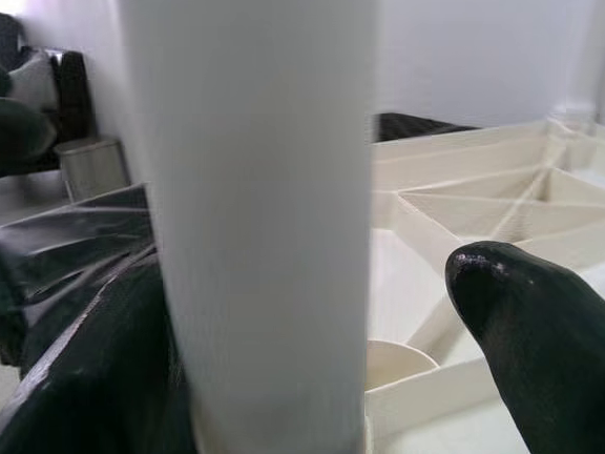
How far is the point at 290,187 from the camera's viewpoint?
58 millimetres

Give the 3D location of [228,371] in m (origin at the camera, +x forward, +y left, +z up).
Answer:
(0.067, 0.012, -0.023)

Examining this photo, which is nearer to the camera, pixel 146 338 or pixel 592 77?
pixel 146 338

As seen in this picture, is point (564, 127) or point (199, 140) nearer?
point (199, 140)

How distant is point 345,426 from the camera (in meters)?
0.077

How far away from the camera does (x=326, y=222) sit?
0.200 feet

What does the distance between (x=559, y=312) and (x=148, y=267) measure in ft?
0.225

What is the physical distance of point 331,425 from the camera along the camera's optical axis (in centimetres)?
7.4

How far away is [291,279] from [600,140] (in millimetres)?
601

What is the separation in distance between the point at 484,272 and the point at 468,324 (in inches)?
0.55

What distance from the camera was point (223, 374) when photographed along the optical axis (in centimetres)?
6.7

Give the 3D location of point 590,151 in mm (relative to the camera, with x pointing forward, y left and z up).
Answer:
(534, -360, 94)

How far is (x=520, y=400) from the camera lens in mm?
75

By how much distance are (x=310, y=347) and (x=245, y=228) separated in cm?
2.2

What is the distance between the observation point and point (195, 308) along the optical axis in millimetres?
65

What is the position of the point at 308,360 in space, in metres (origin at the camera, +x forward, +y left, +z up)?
(0.067, -0.001, -0.021)

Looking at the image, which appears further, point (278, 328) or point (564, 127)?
point (564, 127)

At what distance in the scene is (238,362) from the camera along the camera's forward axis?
6.6 cm

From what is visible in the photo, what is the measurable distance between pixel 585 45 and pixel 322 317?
1.953 ft

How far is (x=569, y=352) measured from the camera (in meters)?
0.064
